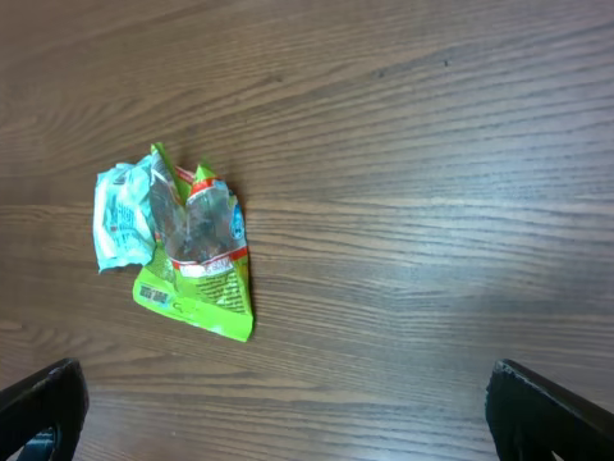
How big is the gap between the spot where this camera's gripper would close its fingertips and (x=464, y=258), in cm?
26.3

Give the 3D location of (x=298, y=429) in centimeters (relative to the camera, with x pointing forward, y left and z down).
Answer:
(37.6, 0.8, 18.1)

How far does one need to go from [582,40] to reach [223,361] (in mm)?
399

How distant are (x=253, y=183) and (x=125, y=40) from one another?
25.9 centimetres

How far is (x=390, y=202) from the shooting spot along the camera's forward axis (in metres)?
0.350

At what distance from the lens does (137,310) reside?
459 mm

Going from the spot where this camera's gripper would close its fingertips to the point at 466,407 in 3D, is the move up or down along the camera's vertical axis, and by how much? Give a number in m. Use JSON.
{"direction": "down", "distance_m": 0.101}

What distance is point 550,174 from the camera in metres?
0.305

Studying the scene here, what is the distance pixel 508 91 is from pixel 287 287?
0.241m

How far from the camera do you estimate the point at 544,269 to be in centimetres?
30.5

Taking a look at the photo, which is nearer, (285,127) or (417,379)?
(417,379)

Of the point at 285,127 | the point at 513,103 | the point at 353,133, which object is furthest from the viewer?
the point at 285,127

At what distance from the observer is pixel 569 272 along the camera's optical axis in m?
0.298

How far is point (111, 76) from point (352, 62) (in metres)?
0.306

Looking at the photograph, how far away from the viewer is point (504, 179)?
12.46 inches

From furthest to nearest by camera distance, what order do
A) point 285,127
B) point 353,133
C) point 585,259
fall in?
point 285,127 → point 353,133 → point 585,259

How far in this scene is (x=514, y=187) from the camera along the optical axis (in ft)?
1.029

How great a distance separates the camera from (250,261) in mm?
402

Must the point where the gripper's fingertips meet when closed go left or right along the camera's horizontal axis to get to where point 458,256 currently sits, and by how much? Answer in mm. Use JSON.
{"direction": "right", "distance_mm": 122}

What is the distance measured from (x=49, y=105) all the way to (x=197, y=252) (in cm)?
35.6

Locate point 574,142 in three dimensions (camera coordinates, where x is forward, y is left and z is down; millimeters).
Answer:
(300, -188, -62)

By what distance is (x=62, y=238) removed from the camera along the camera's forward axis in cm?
51.6

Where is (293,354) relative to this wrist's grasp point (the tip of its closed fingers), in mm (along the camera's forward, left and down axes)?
(286, 7, 79)

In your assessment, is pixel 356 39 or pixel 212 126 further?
pixel 212 126

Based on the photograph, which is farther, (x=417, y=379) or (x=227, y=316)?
(x=227, y=316)

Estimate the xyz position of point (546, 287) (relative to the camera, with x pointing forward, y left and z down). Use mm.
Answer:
(303, -170, 41)

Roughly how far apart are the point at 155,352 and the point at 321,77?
0.334m
